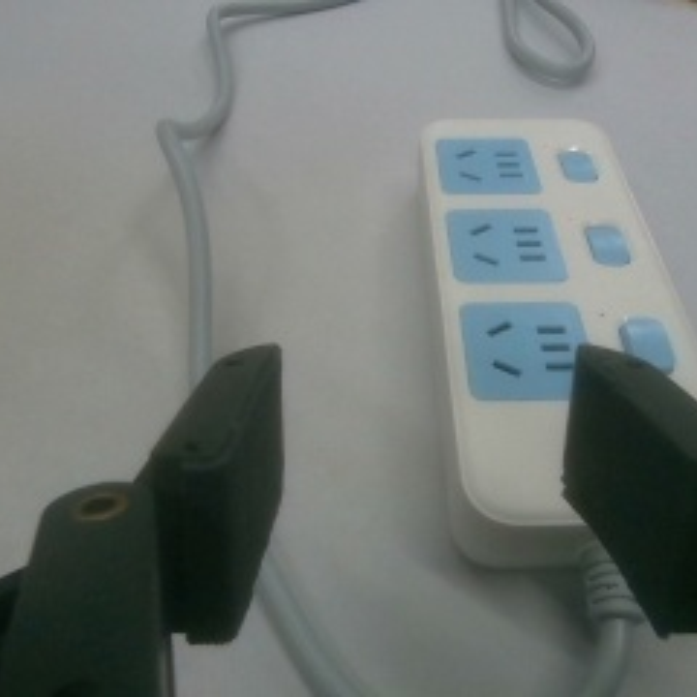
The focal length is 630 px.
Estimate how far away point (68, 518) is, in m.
0.07
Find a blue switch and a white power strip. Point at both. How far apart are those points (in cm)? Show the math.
Blue switch: at (643, 332), depth ≈ 17.4 cm
White power strip: at (553, 283), depth ≈ 18.6 cm
Gap in the image plane ≈ 2.6 cm
Depth gap = 18.6 − 17.4 = 1.2 cm
Distance = √(gap in the image plane² + depth gap²) = √(2.6² + 1.2²) = 2.9 cm
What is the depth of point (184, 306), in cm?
22.1
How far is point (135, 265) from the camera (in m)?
0.23
